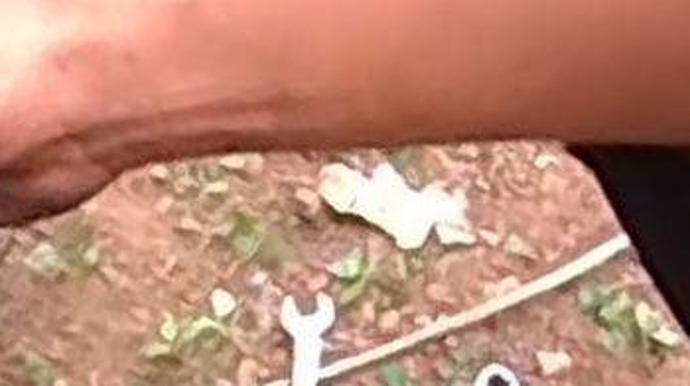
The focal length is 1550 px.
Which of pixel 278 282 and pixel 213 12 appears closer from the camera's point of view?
pixel 213 12

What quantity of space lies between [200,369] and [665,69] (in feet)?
1.330

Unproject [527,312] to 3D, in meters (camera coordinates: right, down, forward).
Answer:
(0.087, 0.057, 0.743)

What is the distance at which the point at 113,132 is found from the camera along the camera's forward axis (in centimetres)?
37.9

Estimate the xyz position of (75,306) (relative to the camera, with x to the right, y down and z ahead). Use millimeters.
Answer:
(-127, 53, 726)

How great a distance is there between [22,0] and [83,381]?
0.379 meters

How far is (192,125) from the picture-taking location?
14.77 inches

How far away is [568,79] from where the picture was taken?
0.363 metres

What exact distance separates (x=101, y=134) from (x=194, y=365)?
35.7 centimetres

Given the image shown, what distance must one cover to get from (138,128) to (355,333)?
366 millimetres

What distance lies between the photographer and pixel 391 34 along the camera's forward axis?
36.0cm

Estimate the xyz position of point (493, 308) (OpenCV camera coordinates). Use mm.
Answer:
(70, 55, 740)

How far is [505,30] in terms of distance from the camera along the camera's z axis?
357 mm

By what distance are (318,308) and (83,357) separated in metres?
0.113

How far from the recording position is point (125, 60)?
365 millimetres

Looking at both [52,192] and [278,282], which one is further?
[278,282]

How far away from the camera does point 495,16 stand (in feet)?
1.166

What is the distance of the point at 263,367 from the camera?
726mm

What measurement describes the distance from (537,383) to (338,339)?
0.096 m

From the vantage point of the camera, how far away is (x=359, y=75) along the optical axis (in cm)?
36.5
